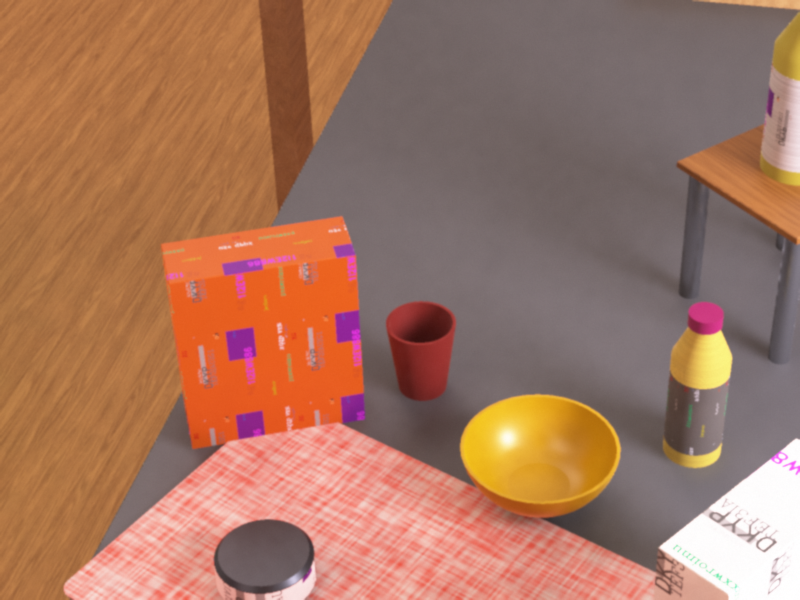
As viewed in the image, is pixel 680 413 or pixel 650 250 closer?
pixel 680 413

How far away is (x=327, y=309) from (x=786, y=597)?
49.7 cm

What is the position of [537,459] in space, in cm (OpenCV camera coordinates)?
(12.6, 14.6, 149.7)

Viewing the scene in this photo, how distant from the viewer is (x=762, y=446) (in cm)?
151.2

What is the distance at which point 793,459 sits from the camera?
119.8 centimetres

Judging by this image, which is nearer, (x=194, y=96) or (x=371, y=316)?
(x=371, y=316)

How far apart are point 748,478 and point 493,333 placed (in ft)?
1.662

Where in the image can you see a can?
(265, 562)

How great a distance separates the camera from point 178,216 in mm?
3045

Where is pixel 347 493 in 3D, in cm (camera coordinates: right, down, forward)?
(-4.7, 17.5, 147.6)

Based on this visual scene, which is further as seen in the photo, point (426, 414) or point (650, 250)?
point (650, 250)

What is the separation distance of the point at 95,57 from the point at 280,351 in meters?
2.196

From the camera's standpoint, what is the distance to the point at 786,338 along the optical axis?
158.4cm

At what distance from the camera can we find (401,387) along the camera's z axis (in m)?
1.580

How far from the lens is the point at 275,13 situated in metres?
2.653

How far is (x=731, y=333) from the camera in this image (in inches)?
64.73

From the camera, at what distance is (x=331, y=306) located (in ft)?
4.814

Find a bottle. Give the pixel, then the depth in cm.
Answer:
[697,389], 143.6 cm

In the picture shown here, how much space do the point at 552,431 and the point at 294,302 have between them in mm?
267
